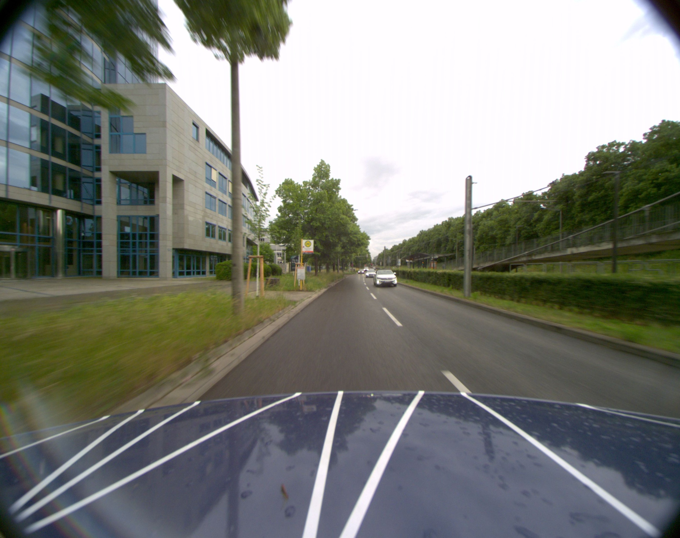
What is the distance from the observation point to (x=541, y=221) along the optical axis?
48.0 metres

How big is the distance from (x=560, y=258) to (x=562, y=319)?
12.1 meters

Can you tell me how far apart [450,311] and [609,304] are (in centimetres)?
418

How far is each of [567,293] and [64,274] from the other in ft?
122

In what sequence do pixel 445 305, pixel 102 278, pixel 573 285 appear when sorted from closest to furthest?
pixel 573 285 < pixel 445 305 < pixel 102 278

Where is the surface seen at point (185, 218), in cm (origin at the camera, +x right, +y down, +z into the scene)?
(-1622, -553, 2486)

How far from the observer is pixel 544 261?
57.7 ft

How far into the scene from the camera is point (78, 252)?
1000 inches

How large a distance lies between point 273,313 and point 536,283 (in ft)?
30.9

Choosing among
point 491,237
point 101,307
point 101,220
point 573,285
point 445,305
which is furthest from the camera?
point 491,237

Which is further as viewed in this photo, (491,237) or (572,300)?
(491,237)

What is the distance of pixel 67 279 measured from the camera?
21.7 m

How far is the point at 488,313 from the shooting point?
818 cm

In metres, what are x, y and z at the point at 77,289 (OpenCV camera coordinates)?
(-15.91, 1.10, 14.38)

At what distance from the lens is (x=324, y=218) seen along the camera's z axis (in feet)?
72.7

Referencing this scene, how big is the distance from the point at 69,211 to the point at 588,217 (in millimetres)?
65302

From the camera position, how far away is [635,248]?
38.1 ft

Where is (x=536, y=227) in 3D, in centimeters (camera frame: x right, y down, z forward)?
(4112, -936, 5027)

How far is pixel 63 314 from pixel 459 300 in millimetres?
12569

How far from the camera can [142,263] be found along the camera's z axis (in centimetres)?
2606

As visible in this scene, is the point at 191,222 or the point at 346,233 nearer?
the point at 346,233

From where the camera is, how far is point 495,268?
23946mm

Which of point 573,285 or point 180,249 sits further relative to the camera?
point 180,249
